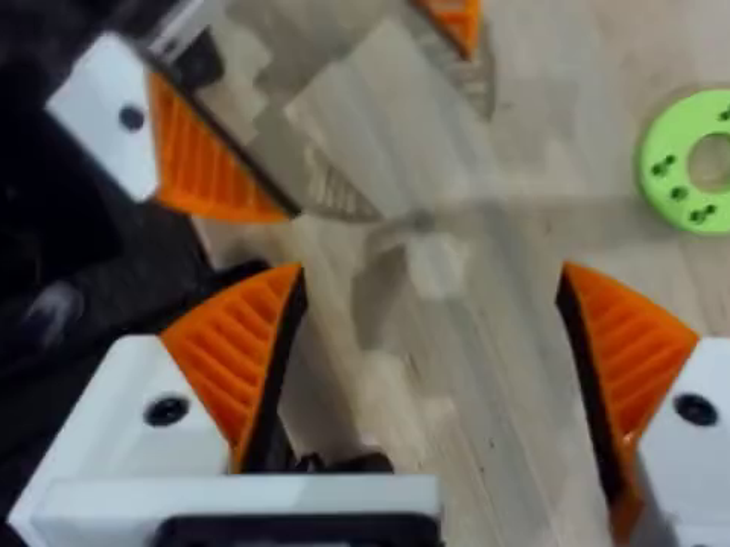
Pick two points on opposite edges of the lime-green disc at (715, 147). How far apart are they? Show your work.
Real size: about 8.5 cm
Edges: (715, 90), (715, 233)
Size in pixels = 233 - 90 = 143 px
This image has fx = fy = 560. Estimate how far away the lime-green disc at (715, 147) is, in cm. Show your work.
Depth = focal length * real size / size in pixels = 560 * 8.5 / 143 = 33.3 cm
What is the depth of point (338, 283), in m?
0.392
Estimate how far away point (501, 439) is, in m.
0.388
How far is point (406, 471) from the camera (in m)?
0.399
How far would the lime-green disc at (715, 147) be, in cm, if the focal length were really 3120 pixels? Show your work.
Depth = focal length * real size / size in pixels = 3120 * 8.5 / 143 = 185.5 cm
